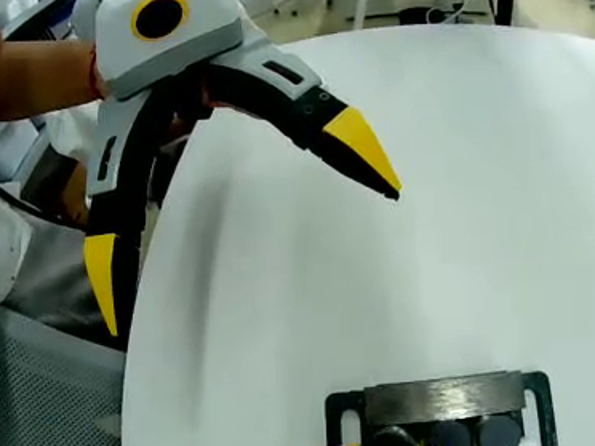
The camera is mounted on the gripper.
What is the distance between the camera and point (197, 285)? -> Approx. 10.7 inches
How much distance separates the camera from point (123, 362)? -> Approx. 10.4 inches
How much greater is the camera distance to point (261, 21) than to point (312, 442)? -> Approx. 107.3 inches
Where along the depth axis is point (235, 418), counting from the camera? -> Approx. 7.8 inches
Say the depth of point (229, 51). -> Approx. 7.0 inches
